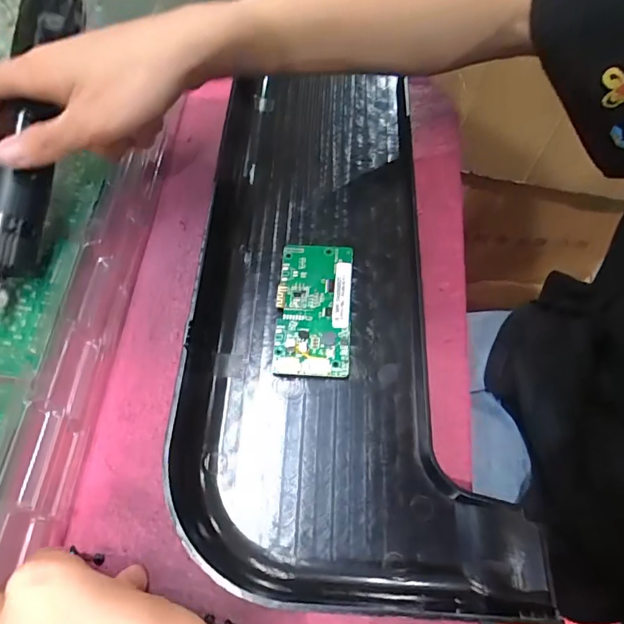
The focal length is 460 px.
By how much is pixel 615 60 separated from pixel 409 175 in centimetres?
14.3

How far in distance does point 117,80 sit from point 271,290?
150 mm

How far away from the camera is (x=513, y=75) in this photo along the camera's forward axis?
474mm

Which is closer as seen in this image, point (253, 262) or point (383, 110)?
point (253, 262)

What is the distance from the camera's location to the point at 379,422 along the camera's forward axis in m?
0.274

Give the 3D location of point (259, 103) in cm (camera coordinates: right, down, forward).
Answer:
(-4.5, -17.9, 40.0)

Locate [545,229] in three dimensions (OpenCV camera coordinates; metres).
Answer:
(0.382, -0.134, 0.761)

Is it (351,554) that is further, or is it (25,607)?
(351,554)

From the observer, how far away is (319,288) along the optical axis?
1.021ft

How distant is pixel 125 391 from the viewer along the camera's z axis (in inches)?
11.44

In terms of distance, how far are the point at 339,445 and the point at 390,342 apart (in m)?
0.073

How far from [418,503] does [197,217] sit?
246 mm

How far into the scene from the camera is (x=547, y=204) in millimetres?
716

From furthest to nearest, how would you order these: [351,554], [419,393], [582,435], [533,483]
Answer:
[533,483]
[582,435]
[419,393]
[351,554]

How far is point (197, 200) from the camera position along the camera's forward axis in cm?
36.1

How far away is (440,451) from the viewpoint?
10.62 inches

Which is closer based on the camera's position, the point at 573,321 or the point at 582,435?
the point at 582,435

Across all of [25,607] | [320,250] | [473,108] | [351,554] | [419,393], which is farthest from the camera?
[473,108]

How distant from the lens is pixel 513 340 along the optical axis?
18.51 inches

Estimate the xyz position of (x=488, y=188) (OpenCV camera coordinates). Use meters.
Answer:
(0.269, -0.188, 0.709)

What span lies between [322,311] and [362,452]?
0.092m

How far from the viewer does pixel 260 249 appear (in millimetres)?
334

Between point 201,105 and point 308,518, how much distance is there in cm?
31.7
